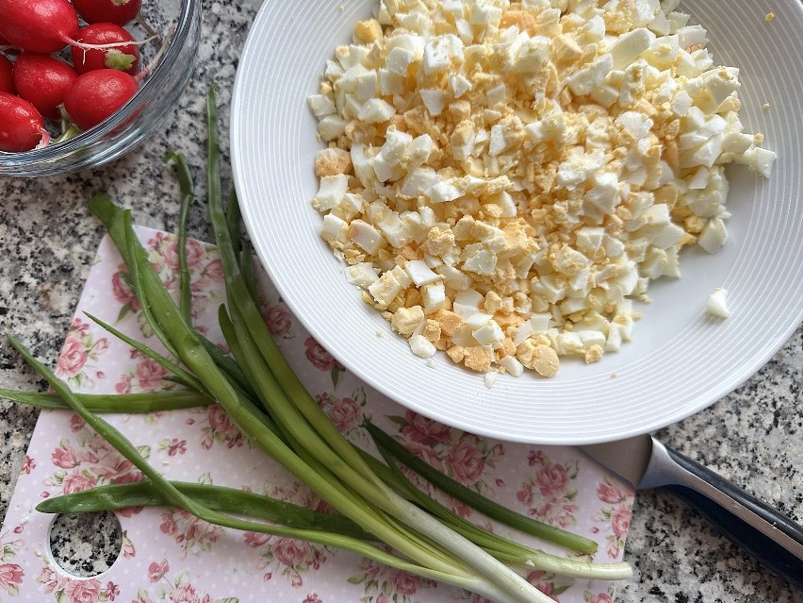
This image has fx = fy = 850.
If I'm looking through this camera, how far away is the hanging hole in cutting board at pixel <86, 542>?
about 13.6 inches
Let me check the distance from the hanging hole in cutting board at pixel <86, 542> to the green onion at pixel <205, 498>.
about 2.1 inches
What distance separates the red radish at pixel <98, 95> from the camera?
about 13.0 inches
